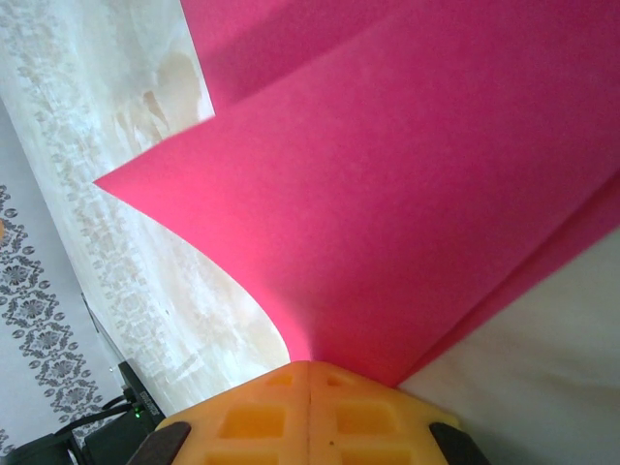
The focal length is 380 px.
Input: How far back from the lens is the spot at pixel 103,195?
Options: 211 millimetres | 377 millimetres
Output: 211 millimetres
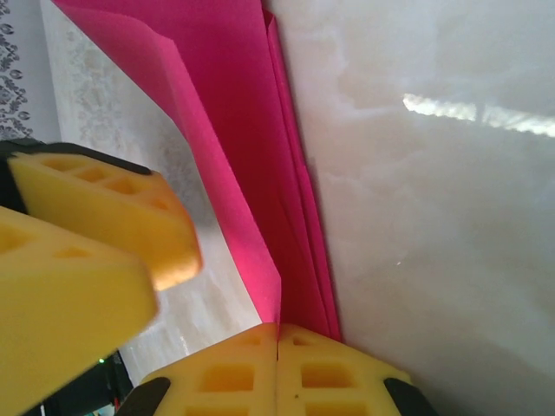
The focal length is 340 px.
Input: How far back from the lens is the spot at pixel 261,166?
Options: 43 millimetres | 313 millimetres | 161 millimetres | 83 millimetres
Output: 83 millimetres
